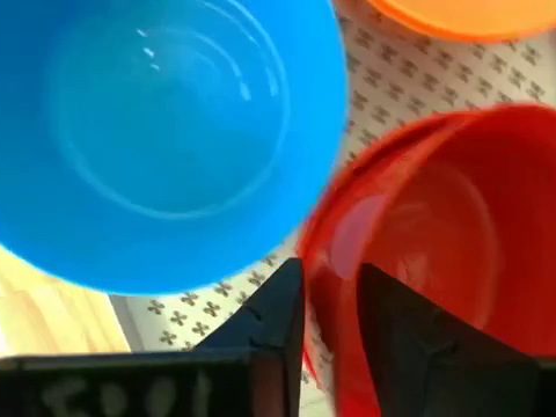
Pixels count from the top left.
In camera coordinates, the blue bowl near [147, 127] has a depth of 0.15 metres.
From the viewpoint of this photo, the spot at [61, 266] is 0.12 metres away.
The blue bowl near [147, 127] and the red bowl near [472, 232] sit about 0.14 metres from each other.
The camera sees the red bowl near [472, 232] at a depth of 0.15 metres.
